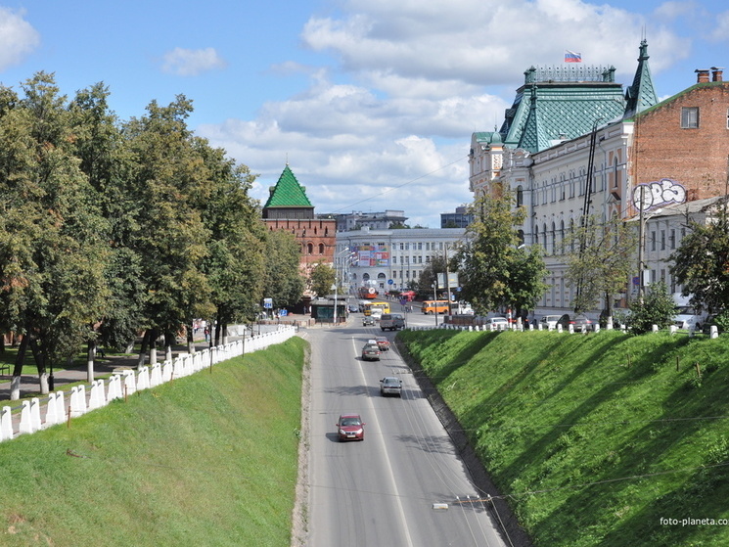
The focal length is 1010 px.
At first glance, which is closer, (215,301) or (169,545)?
(169,545)

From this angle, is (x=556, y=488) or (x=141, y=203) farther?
(x=141, y=203)

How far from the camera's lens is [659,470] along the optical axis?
30.8 metres

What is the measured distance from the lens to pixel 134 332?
5916 cm

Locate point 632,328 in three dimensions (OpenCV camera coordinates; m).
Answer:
(12.51, 2.56, 47.06)

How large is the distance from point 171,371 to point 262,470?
296 inches

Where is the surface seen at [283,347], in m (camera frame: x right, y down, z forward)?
(-6.30, 5.77, 78.19)

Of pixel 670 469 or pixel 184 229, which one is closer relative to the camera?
pixel 670 469

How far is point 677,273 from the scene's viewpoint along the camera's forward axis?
40.7 m

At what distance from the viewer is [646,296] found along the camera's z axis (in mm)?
47962

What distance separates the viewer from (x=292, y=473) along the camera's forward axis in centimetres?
4363

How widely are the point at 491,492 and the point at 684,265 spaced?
1195cm

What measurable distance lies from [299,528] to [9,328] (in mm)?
14323

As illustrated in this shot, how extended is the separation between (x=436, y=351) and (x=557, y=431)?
118ft

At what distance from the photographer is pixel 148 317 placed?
55.5 meters

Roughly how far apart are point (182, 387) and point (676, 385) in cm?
2073

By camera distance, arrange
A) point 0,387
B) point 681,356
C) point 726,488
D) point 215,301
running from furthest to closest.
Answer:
point 215,301, point 0,387, point 681,356, point 726,488

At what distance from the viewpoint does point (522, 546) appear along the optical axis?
1343 inches

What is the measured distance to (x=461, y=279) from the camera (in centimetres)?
7018

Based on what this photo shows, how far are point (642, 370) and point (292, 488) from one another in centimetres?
1512

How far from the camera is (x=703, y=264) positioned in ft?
128

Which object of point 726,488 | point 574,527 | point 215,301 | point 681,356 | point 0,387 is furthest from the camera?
point 215,301

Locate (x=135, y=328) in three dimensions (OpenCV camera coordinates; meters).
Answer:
(-12.54, 3.00, 55.22)
